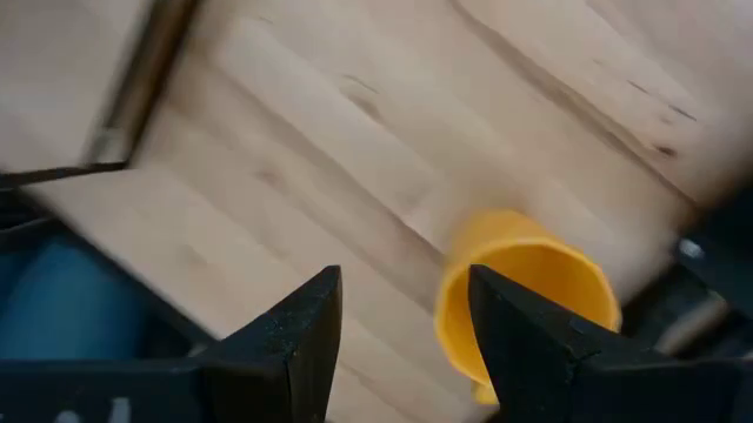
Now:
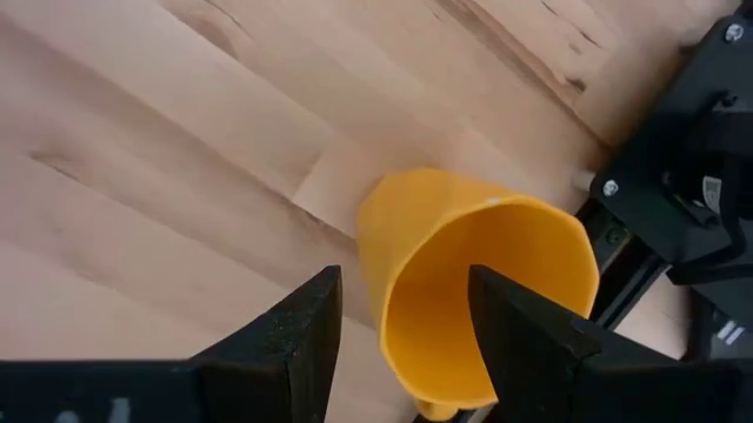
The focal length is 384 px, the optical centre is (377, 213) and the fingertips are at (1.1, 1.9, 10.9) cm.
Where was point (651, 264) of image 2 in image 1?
[748, 333]
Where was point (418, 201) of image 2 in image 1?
[479, 232]
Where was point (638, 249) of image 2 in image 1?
[733, 317]
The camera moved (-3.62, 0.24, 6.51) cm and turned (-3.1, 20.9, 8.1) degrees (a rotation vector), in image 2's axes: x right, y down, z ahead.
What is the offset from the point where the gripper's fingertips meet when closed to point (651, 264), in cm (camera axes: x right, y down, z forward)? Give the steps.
Same point in image 1: (748, 333)
Lens distortion: small
Corrected for the turn = (748, 333) rotated by (3.1, -20.9, -8.1) degrees = (547, 254)
Shift in x = 547 - 651 = -104 px
Pixels from centre = 547 - 377 = 170 px
Depth = (focal length * move right - pixels from centre * move ahead) / shift = (384 * (-3.62) - 170 * 6.51) / (-104) = (-1390.08 - 1106.7) / (-104) = -2496.78 / (-104) = 24.0 cm
Right of the camera ~ 17.4 cm
Down from the camera ~ 3.3 cm
Offset = (right, down, depth) - fingertips = (17.4, 3.3, 24.0) - (1.1, 1.9, 10.9) = (16.3, 1.4, 13.1) cm
Between the fingers? no
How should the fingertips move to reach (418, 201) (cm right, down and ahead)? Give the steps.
Same point in image 1: (479, 232)
Lens distortion: small
Corrected for the turn = (479, 232) rotated by (3.1, -20.9, -8.1) degrees = (337, 206)
Shift in x = 337 - 418 = -81 px
Pixels from centre = 337 - 377 = -40 px
Depth = (focal length * move right - pixels from centre * move ahead) / shift = (384 * (-3.62) - (-40) * 6.51) / (-81) = (-1390.08 - (-260.4)) / (-81) = -1129.68 / (-81) = 13.9 cm
Right of the camera = (x - centre x) * depth / focal length = (418 - 377) * 13.9 / 384 = 1.5 cm
Down from the camera = (y - centre y) * depth / focal length = (201 - 213) * 13.9 / 384 = -0.4 cm
Offset = (right, down, depth) - fingertips = (1.5, -0.4, 13.9) - (1.1, 1.9, 10.9) = (0.4, -2.3, 3.0) cm
Between the fingers? no
